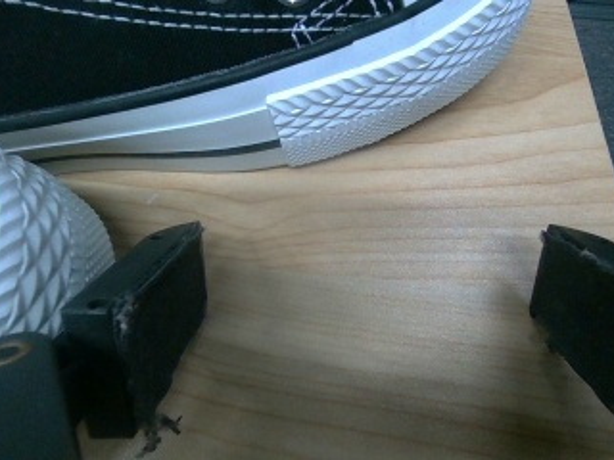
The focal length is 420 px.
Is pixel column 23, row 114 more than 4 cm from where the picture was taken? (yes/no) yes
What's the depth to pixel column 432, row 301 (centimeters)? Pixel column 432, row 301 lies at roughly 10.0 cm from the camera.
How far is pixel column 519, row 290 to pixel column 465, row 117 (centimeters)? The straight-line distance between pixel column 519, row 290 and pixel column 465, row 117 is 5.6 cm.
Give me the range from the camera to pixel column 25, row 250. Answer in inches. Pixel column 25, row 250 lies at roughly 2.8 in from the camera.
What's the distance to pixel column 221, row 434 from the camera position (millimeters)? From the lens, pixel column 221, row 434 is about 89 mm away.
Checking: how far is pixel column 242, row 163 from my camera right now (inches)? Looking through the camera, pixel column 242, row 163 is about 4.6 in away.
